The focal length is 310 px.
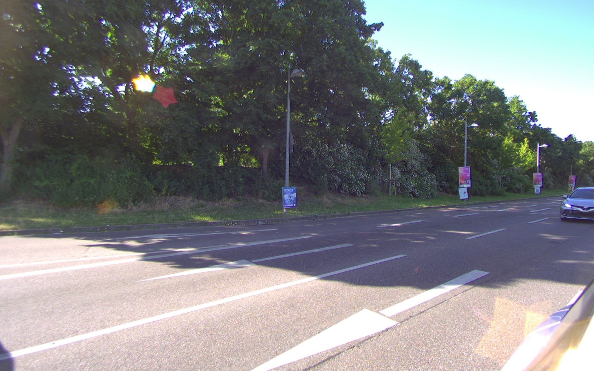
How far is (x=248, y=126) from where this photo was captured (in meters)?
13.4

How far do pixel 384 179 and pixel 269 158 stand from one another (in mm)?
10722

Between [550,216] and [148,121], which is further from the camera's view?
[550,216]

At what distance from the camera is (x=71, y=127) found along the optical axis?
14.4 metres

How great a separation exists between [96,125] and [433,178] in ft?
88.9

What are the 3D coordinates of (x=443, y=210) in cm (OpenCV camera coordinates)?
(844, 156, 1724)

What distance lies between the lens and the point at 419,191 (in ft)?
79.1

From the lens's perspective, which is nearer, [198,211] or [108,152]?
[198,211]

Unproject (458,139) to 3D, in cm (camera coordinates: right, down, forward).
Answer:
(1853, -456, 3445)

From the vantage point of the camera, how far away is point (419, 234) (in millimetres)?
9056

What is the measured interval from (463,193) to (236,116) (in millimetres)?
19893

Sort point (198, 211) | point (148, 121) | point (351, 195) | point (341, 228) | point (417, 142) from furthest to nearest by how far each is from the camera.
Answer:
point (417, 142), point (351, 195), point (198, 211), point (148, 121), point (341, 228)

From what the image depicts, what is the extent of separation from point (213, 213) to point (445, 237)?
27.5 feet

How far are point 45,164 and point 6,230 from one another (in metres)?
4.08

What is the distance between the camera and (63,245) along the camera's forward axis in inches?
282

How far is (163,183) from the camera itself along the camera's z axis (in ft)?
44.4

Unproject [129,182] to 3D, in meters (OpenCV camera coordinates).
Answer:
(-6.59, 0.02, 12.39)

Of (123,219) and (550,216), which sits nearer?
(123,219)

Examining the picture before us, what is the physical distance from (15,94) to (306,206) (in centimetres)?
1185

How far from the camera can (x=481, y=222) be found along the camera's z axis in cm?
1192

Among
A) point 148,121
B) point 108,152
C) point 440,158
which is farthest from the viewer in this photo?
point 440,158

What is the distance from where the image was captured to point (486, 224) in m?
11.2

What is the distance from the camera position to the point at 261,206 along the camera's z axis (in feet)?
48.5
